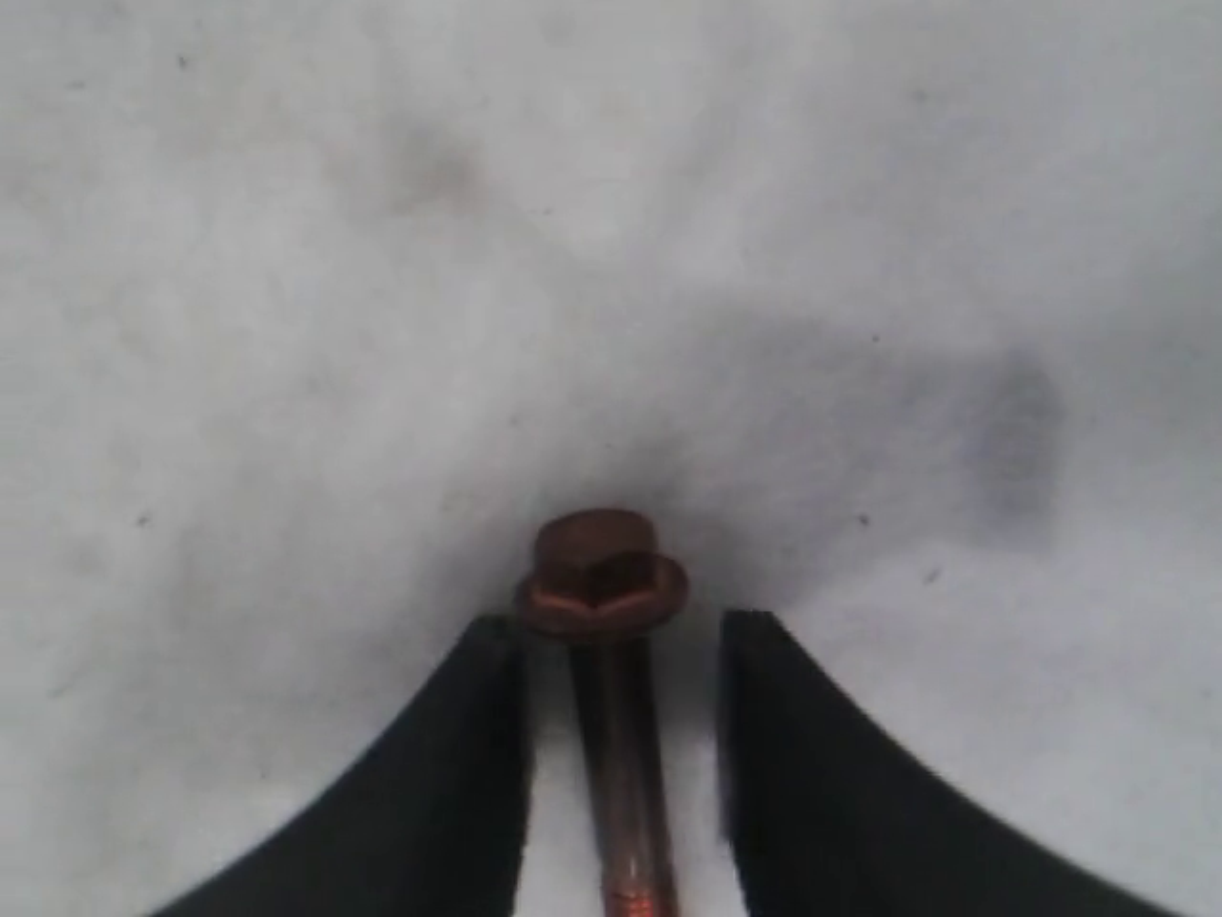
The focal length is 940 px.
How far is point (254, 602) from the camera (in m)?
0.113
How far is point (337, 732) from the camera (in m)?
0.118
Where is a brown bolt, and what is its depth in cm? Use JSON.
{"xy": [600, 591], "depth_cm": 10.8}
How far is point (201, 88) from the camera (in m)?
0.101
